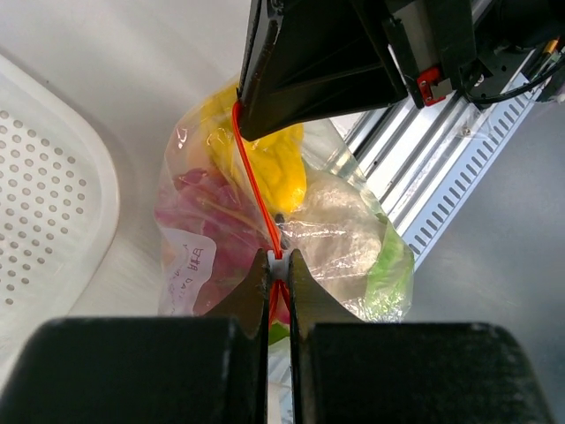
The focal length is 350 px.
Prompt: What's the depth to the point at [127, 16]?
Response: Roughly 0.300 meters

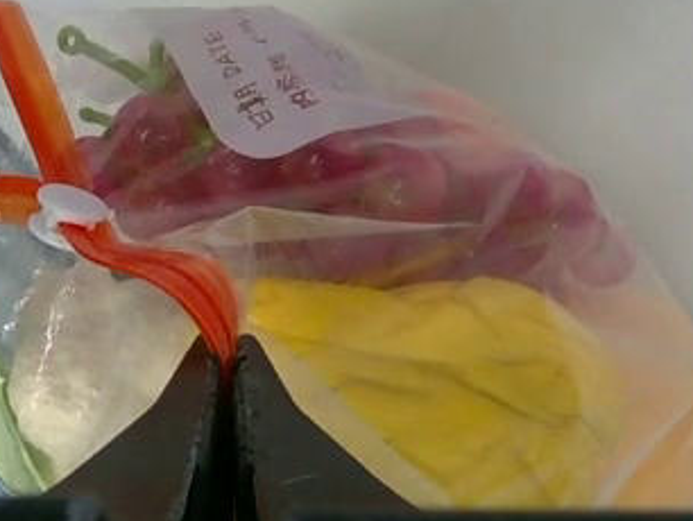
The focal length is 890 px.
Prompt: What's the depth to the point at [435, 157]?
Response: Roughly 0.220 meters

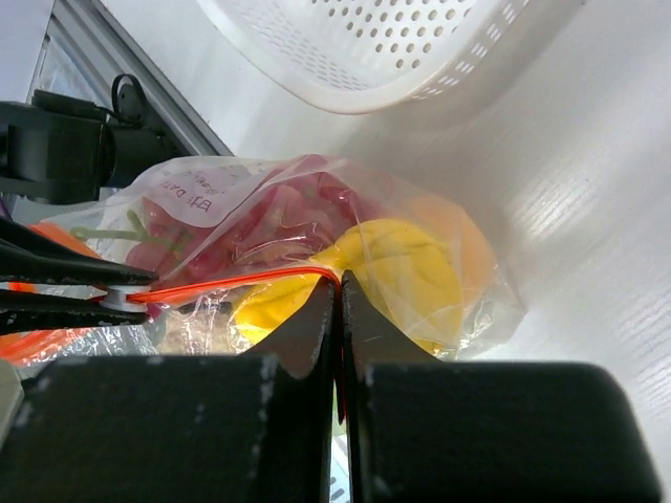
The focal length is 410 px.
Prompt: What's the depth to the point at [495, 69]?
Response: Roughly 0.267 meters

